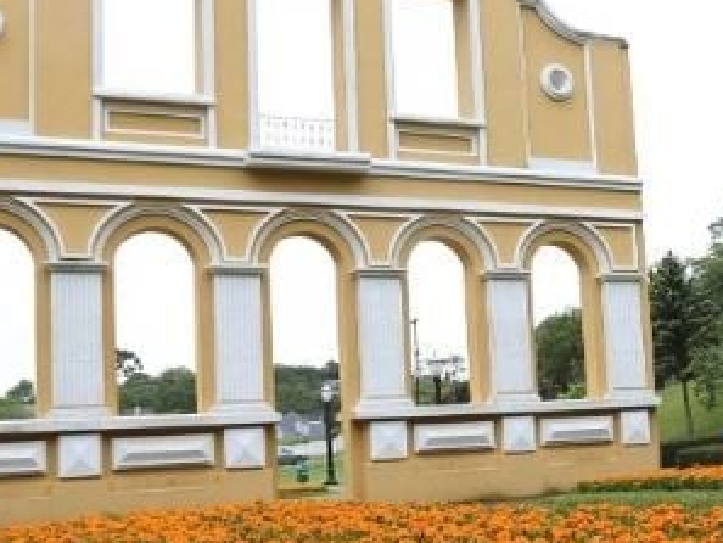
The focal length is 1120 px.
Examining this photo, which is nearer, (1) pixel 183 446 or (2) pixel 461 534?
(2) pixel 461 534

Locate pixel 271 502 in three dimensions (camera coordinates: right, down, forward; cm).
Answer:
(-98, 261, 1280)

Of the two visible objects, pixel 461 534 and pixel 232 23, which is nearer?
pixel 461 534

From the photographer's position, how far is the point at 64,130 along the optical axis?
1492 centimetres

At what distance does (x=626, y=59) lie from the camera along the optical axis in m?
17.6

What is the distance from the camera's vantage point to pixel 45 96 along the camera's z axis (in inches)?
590

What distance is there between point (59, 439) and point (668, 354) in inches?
1224

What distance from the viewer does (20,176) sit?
14583mm

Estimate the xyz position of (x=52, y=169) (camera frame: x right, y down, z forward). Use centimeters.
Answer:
(-372, -122, 1471)

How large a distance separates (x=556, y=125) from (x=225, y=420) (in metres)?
6.65

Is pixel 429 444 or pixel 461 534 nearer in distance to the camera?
pixel 461 534

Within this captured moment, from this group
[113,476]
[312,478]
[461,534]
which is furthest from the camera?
[312,478]

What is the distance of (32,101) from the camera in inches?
587

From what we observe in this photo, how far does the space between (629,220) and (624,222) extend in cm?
8

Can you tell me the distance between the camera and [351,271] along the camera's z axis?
1550 centimetres

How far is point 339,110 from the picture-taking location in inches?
634

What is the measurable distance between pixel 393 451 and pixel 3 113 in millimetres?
6429

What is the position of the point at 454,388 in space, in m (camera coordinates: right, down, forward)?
(3.48, 4.35, 41.52)

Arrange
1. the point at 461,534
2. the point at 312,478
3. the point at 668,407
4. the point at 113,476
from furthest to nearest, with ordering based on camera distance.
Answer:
the point at 668,407 → the point at 312,478 → the point at 113,476 → the point at 461,534

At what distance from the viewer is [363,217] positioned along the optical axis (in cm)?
1562

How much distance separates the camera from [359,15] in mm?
16393

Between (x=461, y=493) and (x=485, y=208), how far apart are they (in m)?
4.05

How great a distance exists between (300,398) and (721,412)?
3759 centimetres
